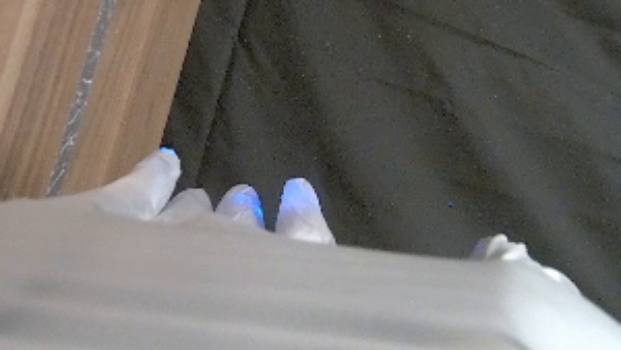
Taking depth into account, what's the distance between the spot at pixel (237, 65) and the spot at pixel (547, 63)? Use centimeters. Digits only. 40.8
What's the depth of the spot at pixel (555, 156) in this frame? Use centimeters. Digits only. 61.7
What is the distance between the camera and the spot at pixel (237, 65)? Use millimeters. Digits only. 548
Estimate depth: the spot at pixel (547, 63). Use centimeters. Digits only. 62.4
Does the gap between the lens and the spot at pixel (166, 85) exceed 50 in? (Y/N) N
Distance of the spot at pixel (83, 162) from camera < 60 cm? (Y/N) Y
